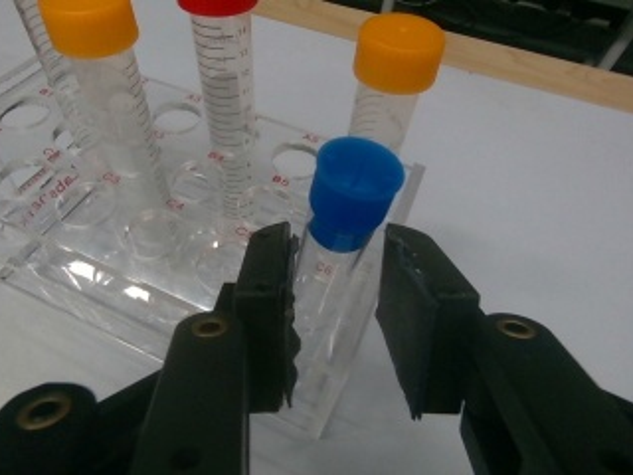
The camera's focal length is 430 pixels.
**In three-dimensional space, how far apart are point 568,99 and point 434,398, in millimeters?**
310 mm.

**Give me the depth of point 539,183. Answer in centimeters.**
25.6 cm.

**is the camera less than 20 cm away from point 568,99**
Nope.

